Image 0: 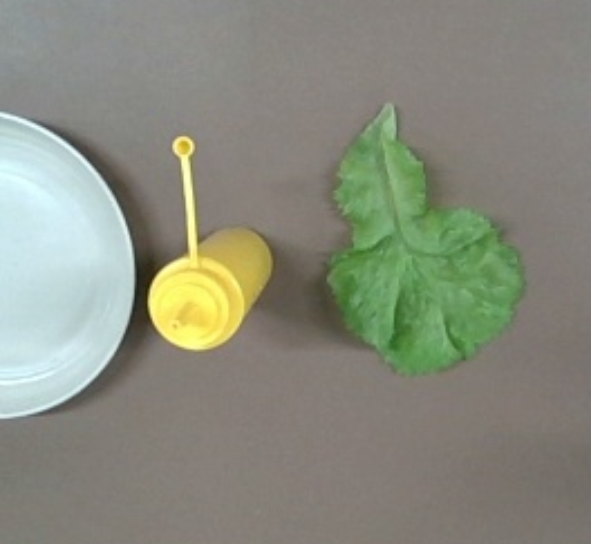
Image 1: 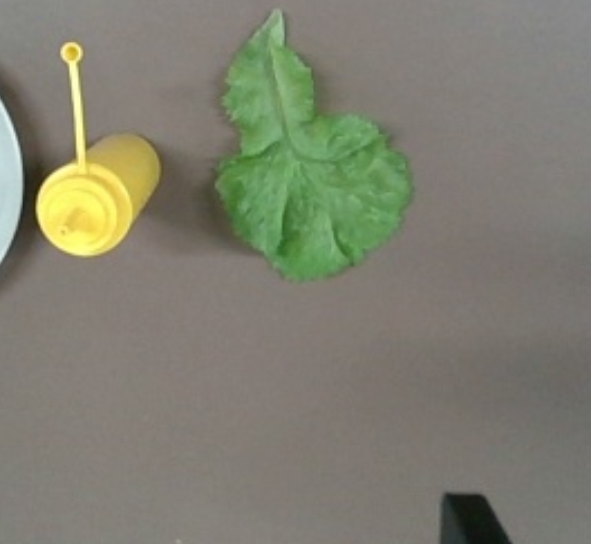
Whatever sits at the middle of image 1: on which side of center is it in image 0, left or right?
Right.

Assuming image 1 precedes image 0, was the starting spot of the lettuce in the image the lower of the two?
No.

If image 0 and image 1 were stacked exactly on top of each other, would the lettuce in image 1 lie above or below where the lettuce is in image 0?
Above.

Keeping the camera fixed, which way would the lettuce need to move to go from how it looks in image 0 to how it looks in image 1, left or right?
Left.

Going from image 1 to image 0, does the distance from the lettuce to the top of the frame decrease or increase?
Increase.

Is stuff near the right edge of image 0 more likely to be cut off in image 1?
No.

